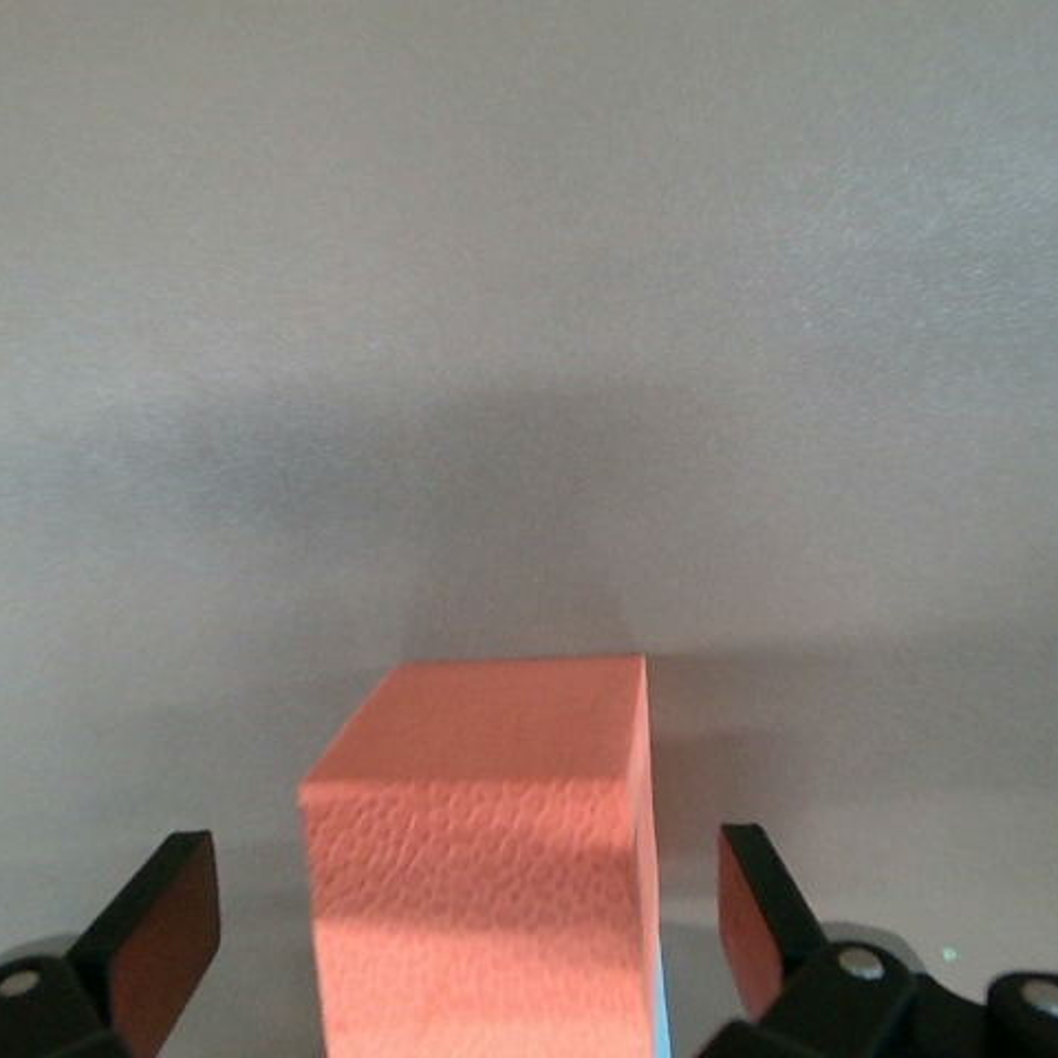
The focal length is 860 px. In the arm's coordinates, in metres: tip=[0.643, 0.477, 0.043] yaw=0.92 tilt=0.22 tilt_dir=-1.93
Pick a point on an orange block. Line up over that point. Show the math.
Orange block: at (479, 805)
Where the gripper would land: (469, 842)
Error right in the image ≈ 0.007 m
Error up in the image ≈ 0.020 m
Image right, in the arm's axes = (cos(yaw), sin(yaw)) = (cos(0.92), sin(0.92)) = (0.606, 0.796)
Image up, in the arm's axes = (-sin(yaw), cos(yaw)) = (-0.796, 0.606)
Move = error right × image right + error up × image up = 0.007 × (0.606, 0.796) + 0.020 × (-0.796, 0.606) = (-0.012, 0.018) m
Target = tip + move = (0.643, 0.477) + (-0.012, 0.018) = (0.631, 0.495) m
Length of the move = √((-0.012)² + 0.018²) = 0.022 m
Already lined up (within 0.02 m)? 0.022 ≥ 0.02, so no
